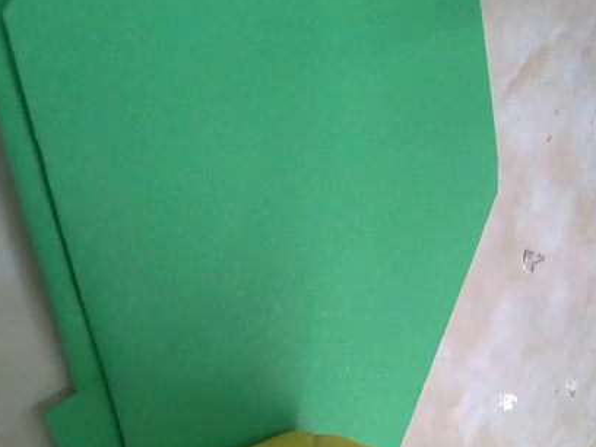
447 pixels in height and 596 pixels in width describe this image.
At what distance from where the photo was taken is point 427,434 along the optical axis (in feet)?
0.39

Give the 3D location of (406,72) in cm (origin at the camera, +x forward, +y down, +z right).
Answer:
(10.2, -2.7, 1.9)

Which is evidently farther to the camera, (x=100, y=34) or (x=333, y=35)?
(x=333, y=35)

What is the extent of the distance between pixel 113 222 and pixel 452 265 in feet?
0.24

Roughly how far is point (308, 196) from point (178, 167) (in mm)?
23

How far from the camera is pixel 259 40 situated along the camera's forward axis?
0.264 ft

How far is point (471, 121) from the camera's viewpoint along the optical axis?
0.388 feet

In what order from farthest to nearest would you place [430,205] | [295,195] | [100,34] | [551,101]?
1. [551,101]
2. [430,205]
3. [295,195]
4. [100,34]

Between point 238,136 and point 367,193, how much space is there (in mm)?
28

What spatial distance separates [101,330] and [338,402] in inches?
1.83

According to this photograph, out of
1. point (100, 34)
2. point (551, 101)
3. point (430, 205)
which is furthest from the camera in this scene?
point (551, 101)

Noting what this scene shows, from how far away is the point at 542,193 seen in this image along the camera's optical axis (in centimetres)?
14.5

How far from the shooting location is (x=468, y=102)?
11.7cm

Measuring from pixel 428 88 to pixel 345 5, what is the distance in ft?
0.08

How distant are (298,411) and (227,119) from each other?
4.7 cm

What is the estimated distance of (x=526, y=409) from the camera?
0.497 ft

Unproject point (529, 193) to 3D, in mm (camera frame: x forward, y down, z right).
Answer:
(140, -7, 57)

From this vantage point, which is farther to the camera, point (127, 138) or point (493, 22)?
point (493, 22)

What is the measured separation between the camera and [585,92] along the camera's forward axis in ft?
0.51

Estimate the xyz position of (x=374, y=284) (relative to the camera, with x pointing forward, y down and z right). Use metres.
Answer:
(0.102, 0.011, 0.014)

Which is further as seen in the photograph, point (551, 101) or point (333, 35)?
point (551, 101)

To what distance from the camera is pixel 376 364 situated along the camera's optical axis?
0.343ft

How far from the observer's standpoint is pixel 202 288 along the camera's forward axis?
7.7 cm
